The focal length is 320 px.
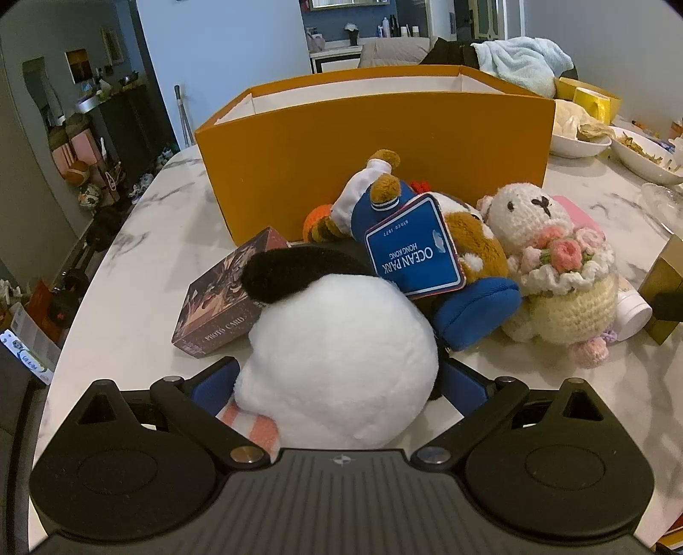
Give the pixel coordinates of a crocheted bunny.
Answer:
(551, 273)

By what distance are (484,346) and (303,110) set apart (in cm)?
19.3

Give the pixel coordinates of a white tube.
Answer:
[633, 311]

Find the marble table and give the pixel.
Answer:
[141, 273]

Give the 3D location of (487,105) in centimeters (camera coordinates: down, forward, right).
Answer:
(-13.9, 19.5, 11.0)

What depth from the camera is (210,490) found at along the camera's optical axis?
0.047 meters

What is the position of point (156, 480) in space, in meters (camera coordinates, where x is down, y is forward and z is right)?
(0.038, 0.046, -0.037)

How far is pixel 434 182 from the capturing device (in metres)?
0.241

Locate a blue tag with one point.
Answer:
(426, 252)

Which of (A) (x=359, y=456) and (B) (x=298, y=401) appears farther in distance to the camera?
(B) (x=298, y=401)

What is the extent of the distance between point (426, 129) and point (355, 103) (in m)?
0.057

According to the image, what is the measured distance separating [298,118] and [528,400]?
0.688 feet

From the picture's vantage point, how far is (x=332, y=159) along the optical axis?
0.722ft

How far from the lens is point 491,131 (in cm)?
21.0

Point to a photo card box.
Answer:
(226, 307)

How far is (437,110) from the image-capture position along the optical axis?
200 millimetres

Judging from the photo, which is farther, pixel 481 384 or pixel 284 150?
pixel 284 150

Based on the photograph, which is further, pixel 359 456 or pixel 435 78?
pixel 435 78

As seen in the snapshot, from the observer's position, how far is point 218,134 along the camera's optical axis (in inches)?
7.69

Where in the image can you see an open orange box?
[356,128]

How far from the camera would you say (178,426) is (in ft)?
0.226

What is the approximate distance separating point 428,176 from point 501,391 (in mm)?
195

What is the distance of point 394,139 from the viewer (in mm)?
215
